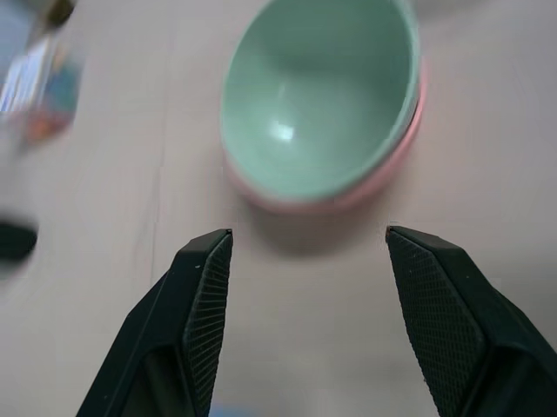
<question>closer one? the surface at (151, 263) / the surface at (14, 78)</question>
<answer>The surface at (151, 263)</answer>
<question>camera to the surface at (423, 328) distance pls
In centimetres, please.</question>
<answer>7.9 cm</answer>
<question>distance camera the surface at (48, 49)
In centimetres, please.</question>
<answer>46.9 cm</answer>
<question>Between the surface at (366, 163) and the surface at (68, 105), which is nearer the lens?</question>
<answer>The surface at (366, 163)</answer>
